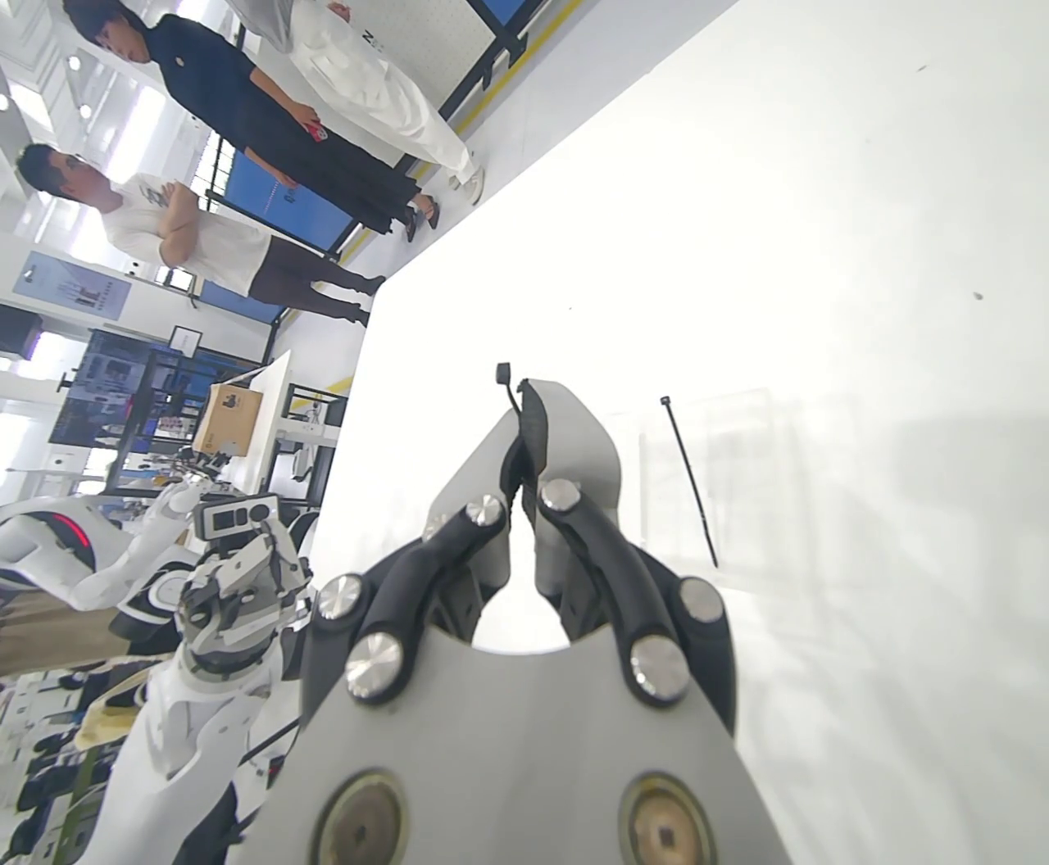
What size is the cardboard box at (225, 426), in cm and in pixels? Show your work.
Actual size ≈ 28.5 cm
Edge pixels: (218, 452), (238, 386)
Apparent size = √((238 - 218)² + (452 - 386)²) = 69 px
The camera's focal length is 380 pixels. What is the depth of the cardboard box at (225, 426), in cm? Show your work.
Depth = focal length × actual size / apparent size = 380 × 28.5 / 69 = 157.0 cm
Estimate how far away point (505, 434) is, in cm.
11.0
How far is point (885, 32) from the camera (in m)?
0.21
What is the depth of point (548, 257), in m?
0.38
